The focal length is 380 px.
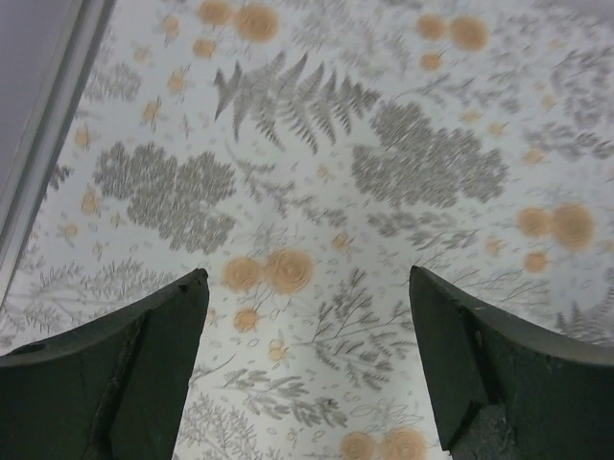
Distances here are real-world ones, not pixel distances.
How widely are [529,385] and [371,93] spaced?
0.335 metres

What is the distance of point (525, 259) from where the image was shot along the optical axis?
0.354m

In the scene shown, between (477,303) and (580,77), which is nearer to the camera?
(477,303)

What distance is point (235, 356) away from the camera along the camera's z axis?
0.313 m

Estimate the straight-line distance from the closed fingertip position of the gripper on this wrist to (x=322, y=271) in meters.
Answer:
0.183

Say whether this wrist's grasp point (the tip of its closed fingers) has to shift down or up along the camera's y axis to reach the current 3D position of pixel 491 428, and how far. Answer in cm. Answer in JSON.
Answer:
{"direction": "down", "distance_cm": 2.5}

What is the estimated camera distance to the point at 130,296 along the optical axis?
310mm

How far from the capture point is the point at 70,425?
0.066 meters

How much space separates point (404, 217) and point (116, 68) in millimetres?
295

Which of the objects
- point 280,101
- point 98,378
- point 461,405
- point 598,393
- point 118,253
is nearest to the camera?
point 598,393

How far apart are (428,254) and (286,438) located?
20.0 cm

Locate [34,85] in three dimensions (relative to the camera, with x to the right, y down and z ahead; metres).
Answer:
(-0.260, -0.136, 0.347)

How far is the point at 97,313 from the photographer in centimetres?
30.5

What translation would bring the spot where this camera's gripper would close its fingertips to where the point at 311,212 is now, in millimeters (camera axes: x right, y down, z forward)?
(1, -37, 189)

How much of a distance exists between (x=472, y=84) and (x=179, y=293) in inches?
14.47

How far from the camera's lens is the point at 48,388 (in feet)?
0.197

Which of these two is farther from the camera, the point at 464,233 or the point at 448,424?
the point at 464,233

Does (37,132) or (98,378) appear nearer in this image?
(98,378)

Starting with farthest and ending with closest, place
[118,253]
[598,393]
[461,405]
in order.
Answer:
1. [118,253]
2. [461,405]
3. [598,393]

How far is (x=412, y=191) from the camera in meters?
0.352

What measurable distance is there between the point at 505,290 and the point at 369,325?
13.3 cm

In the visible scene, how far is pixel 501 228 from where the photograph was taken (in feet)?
1.169

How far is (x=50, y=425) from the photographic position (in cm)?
6.2

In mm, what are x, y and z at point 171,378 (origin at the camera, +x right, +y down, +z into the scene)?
(-42, 44, 111)

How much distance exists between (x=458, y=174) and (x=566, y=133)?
12.9cm

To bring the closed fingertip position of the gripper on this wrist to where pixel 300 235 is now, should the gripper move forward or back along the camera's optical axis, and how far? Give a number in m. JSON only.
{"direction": "forward", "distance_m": 0.185}

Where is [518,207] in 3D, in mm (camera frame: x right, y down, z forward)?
(199, -23, 361)
